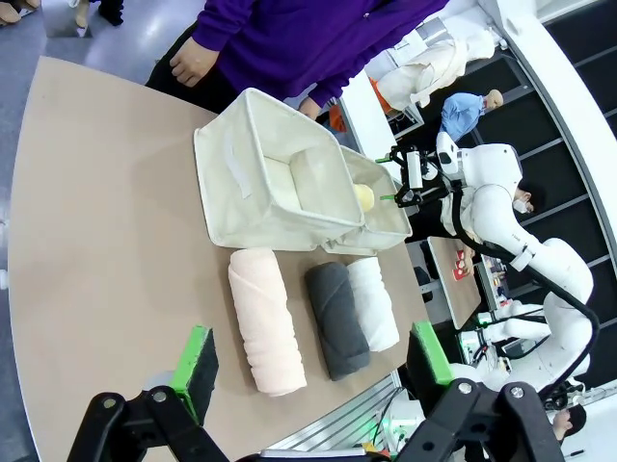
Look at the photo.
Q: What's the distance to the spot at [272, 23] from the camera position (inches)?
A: 24.3 in
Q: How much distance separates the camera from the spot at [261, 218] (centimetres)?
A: 48.9 cm
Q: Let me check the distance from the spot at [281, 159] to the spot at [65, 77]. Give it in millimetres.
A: 478 mm
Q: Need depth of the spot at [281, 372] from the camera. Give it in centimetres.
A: 45.6 cm
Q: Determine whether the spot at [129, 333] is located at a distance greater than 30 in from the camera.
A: no
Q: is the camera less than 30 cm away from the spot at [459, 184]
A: no
